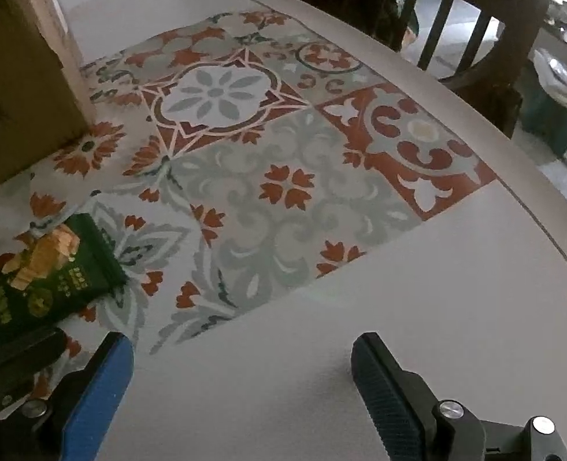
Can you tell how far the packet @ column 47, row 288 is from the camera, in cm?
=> It's 13.0 cm away.
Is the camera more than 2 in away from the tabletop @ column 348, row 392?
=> Yes
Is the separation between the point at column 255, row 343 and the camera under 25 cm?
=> Yes
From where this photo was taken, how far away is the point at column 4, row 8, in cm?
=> About 11.3 cm.
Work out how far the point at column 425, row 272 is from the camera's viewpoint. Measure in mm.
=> Roughly 141 mm.
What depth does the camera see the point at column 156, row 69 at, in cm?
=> I'd estimate 24.8 cm.
